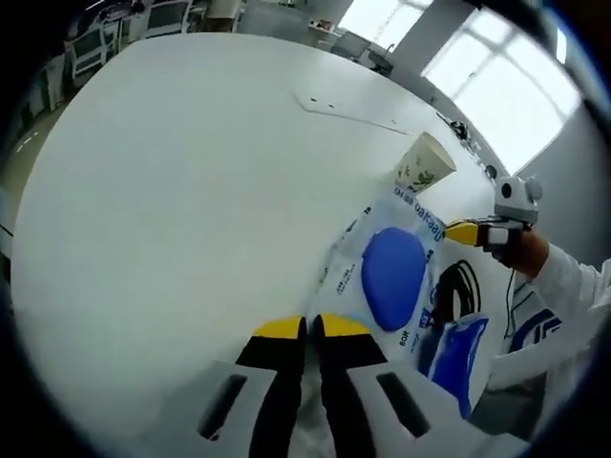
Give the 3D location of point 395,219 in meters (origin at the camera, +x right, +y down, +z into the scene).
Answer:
(0.088, -0.008, 0.199)

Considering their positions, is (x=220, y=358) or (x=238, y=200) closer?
(x=220, y=358)

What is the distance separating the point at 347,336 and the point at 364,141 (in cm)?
28.1

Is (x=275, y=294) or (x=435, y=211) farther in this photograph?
(x=435, y=211)

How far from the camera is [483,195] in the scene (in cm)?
59.4

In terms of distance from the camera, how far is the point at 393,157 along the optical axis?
1.006 ft

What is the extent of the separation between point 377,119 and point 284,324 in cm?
41.8

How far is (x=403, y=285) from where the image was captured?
0.541 feet

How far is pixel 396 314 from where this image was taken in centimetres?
14.8

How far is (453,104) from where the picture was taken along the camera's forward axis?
5.317ft

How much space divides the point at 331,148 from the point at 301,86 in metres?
0.18

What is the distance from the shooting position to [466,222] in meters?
0.21

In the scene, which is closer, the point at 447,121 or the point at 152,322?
the point at 152,322

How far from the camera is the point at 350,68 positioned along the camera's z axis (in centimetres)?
58.5

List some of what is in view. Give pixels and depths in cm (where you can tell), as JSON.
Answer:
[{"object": "white table", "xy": [191, 191], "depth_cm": 14.1}, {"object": "coiled black cable", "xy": [460, 286]}, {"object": "paper cup", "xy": [423, 164], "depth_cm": 21.2}]

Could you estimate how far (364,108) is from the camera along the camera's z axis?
372 millimetres

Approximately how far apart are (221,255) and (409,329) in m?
0.17

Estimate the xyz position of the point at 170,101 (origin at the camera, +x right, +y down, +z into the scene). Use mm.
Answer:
(-183, -162, 172)
